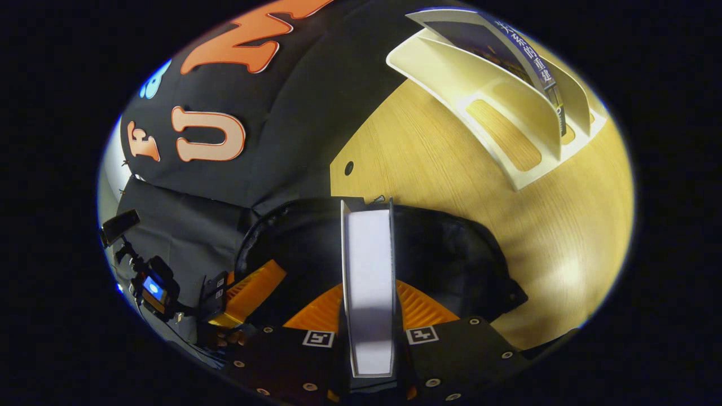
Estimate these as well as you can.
Query: What distance is the spot at pixel (377, 80) from the camera at, in cm? Reply in plain English.
Result: Estimated at 39.8 cm.
Query: So how far away from us is the spot at pixel (452, 272) in this picture, in cm? Reply in plain English.
Result: The camera is 23.5 cm from the spot at pixel (452, 272).
Query: Need depth of the spot at pixel (436, 133) from the camera. (in cm) Reply in plain English.
Result: Depth: 32.6 cm.
